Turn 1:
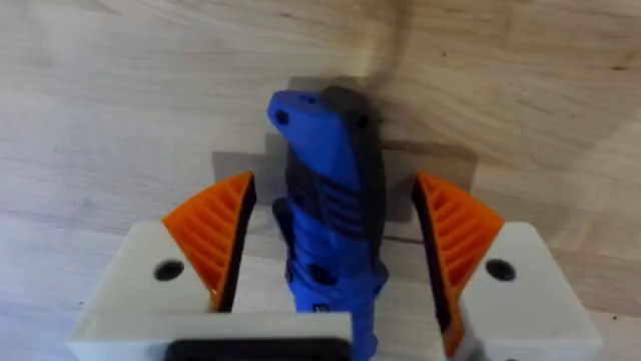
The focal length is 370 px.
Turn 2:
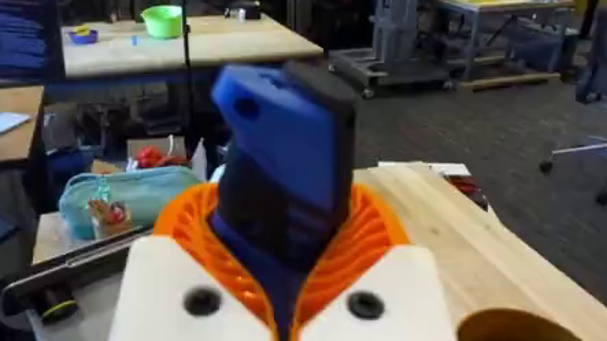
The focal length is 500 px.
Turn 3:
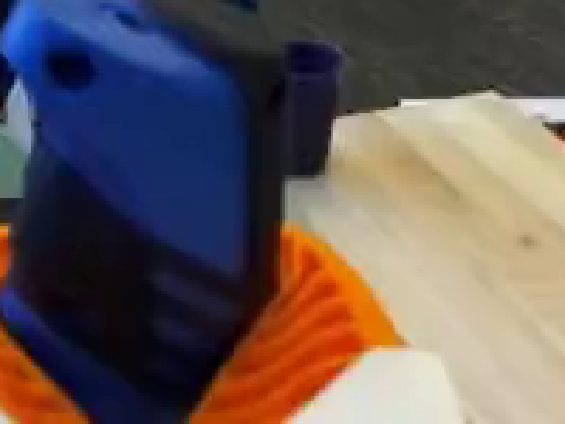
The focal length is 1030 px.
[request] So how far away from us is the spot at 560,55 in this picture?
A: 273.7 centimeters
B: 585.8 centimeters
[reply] A
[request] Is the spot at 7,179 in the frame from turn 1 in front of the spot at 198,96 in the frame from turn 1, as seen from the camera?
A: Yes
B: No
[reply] B
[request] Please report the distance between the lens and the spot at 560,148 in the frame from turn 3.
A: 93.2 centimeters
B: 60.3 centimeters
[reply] A
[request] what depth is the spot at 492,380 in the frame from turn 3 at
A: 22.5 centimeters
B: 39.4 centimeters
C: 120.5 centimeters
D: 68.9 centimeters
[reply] D
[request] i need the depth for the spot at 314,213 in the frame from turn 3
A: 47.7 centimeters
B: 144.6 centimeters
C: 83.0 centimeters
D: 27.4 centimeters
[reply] C
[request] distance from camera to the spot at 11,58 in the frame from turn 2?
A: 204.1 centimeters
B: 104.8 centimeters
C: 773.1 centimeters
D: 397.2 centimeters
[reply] B
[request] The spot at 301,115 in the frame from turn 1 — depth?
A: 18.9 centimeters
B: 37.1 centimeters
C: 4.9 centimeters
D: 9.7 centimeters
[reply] A
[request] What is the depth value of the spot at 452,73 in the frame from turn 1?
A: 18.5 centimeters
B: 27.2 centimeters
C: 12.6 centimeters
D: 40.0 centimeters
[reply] A
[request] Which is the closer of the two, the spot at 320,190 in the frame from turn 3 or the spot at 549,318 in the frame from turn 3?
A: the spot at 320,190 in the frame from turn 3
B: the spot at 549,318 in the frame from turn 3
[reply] B
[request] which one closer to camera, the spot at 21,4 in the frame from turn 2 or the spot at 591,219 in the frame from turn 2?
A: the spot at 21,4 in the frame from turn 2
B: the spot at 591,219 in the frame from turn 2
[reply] A
